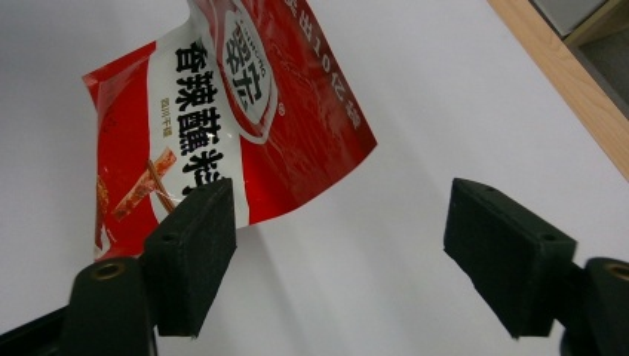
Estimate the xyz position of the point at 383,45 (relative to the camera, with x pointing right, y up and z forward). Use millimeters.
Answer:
(67, 127, 309)

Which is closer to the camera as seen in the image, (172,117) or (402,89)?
(172,117)

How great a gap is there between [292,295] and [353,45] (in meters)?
0.23

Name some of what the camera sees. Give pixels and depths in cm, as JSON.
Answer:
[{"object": "pouch", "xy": [245, 111], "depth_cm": 16.5}]

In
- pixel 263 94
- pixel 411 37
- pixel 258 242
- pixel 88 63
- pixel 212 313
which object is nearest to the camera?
pixel 263 94

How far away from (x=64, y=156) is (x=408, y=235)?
254 millimetres

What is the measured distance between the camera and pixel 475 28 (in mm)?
336

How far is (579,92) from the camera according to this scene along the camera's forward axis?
352 mm

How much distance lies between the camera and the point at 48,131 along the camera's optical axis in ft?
0.75

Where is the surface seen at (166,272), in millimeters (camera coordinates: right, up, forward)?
(-30, -20, 66)

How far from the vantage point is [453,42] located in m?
0.32

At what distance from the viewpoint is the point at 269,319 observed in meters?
0.21

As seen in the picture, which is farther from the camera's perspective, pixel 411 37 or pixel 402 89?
pixel 411 37

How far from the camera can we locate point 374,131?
0.892 ft

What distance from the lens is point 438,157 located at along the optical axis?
0.890 feet

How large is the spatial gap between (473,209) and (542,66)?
36.8 cm

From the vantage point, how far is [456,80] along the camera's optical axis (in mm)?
306

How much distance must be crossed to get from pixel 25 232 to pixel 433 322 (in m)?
0.28
